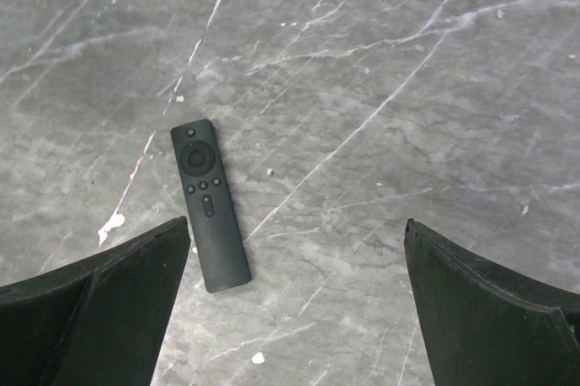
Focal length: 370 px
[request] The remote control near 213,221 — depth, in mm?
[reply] 317
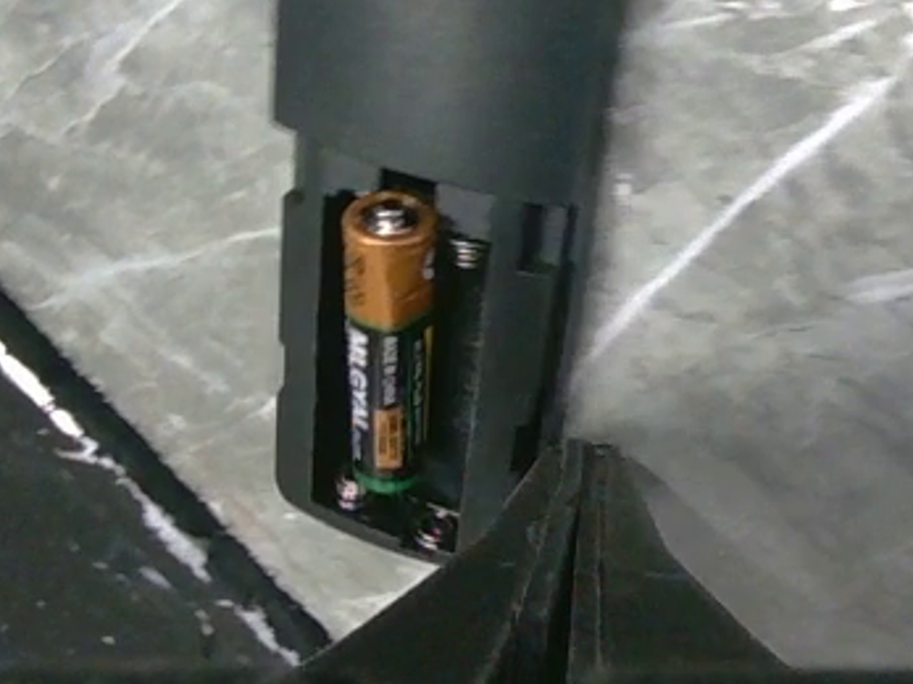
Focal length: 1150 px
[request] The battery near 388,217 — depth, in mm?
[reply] 133
